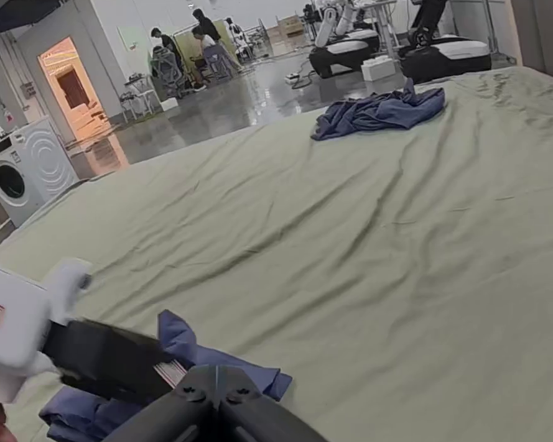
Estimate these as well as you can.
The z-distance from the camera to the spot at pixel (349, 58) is 3.8 m.
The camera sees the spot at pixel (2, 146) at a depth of 2.3 m.
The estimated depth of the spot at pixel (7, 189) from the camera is 2.6 m.
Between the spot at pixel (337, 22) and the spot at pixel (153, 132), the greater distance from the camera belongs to the spot at pixel (153, 132).
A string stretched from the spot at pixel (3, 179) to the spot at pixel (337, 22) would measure 4.0 m.
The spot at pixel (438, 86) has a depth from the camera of 1.0 m.
